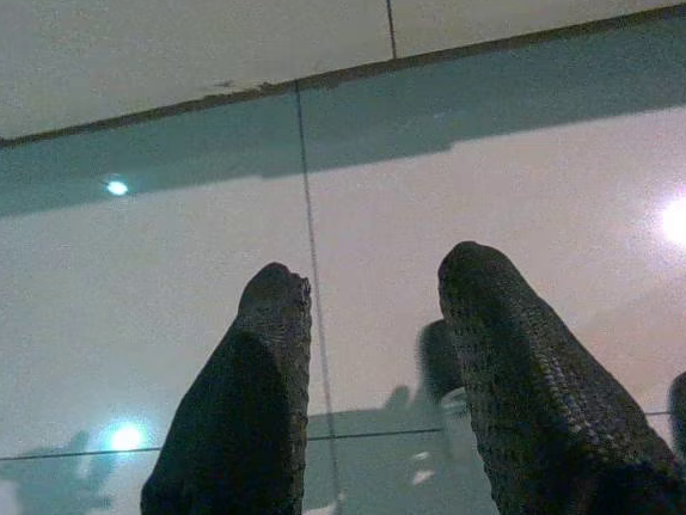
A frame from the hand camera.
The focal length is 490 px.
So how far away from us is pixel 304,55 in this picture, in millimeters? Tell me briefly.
The range from the camera to pixel 304,55 is 563 millimeters.
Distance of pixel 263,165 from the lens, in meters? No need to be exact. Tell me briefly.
The camera sees pixel 263,165 at a depth of 0.72 meters.
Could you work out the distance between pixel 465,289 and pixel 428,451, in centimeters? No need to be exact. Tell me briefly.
Taking depth into account, pixel 465,289 and pixel 428,451 are 59 centimeters apart.
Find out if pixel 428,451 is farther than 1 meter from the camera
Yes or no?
no
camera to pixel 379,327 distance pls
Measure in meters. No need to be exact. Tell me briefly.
Seen from the camera, pixel 379,327 lies at a depth of 0.65 meters.
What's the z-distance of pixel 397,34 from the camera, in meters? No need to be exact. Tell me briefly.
Measured from the camera, pixel 397,34 is 0.54 meters away.
